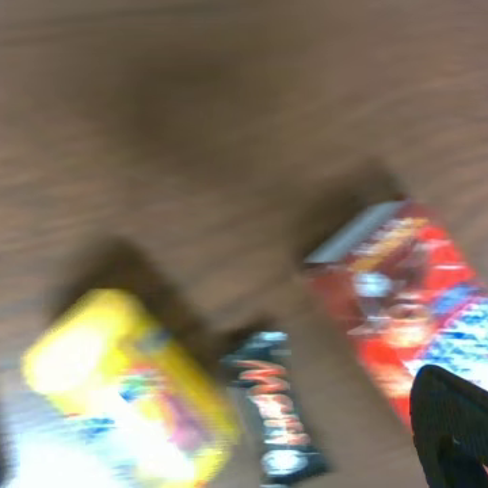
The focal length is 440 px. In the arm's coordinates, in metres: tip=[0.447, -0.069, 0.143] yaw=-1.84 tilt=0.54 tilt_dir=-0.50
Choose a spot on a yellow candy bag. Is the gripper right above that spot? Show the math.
Yellow candy bag: at (107, 365)
Spot straight below the gripper: (158, 339)
Gap right in the image: about -0.022 m
Gap up in the image: about -0.009 m
Image right, in the arm's axes = (cos(yaw), sin(yaw)) = (cos(-1.84), sin(-1.84)) = (-0.266, -0.964)
Image up, in the arm's axes = (-sin(yaw), cos(yaw)) = (0.964, -0.266)
Move = gap right * image right + gap up * image up = -0.022 * (-0.266, -0.964) + (-0.009) * (0.964, -0.266) = (-0.003, 0.024) m
Goal = tip + move = (0.447, -0.069) + (-0.003, 0.024) = (0.444, -0.045) m
Length of the move = sqrt((-0.003)^2 + 0.024^2) = 0.024 m
Lined up (within 0.02 m)? 0.024 >= 0.02, so no
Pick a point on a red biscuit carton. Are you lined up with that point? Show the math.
Red biscuit carton: at (418, 313)
Spot straight below the gripper: (158, 339)
Gap right in the image: about 0.130 m
Gap up in the image: about 0.011 m
Image right, in the arm's axes = (cos(yaw), sin(yaw)) = (cos(-1.84), sin(-1.84)) = (-0.266, -0.964)
Image up, in the arm's axes = (-sin(yaw), cos(yaw)) = (0.964, -0.266)
Move = gap right * image right + gap up * image up = 0.130 * (-0.266, -0.964) + 0.011 * (0.964, -0.266) = (-0.024, -0.128) m
Goal = tip + move = (0.447, -0.069) + (-0.024, -0.128) = (0.423, -0.197) m
Length of the move = sqrt((-0.024)^2 + (-0.128)^2) = 0.130 m
Lined up (within 0.02 m)? 0.130 >= 0.02, so no
